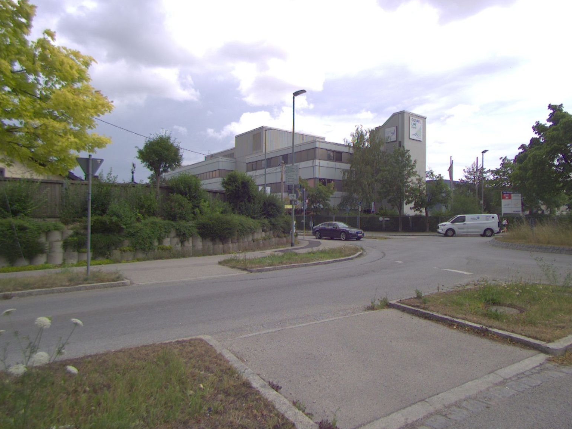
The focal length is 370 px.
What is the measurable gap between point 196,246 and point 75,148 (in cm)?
779

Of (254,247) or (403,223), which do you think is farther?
(403,223)

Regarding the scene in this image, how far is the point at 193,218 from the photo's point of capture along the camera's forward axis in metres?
16.8

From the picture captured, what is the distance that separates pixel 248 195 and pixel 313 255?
34.5 ft

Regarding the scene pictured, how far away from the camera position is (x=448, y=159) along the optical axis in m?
41.4

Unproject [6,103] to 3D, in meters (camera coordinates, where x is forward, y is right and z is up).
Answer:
(7.43, -5.54, 2.12)

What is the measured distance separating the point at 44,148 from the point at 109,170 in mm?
8913

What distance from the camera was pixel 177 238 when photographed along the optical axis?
1608 centimetres

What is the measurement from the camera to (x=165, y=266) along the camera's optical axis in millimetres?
11243

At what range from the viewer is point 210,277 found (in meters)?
9.05

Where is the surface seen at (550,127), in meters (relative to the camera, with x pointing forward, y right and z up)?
(21.62, 15.83, 4.97)

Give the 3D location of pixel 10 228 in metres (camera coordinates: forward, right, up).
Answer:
(12.65, -9.30, -0.46)

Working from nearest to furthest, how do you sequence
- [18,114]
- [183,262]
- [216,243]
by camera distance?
[18,114], [183,262], [216,243]

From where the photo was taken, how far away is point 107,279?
8309 mm

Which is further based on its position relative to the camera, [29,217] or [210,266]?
[29,217]

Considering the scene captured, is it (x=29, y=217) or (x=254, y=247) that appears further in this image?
(x=254, y=247)

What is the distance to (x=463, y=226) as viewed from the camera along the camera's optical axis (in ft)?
105

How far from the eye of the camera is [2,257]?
41.0 feet

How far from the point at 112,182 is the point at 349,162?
1633 inches

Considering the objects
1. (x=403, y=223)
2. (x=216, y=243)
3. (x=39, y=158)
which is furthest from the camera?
(x=403, y=223)

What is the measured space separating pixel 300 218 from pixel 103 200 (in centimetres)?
4255

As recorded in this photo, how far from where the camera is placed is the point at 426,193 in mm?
37777

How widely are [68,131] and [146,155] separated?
940 centimetres
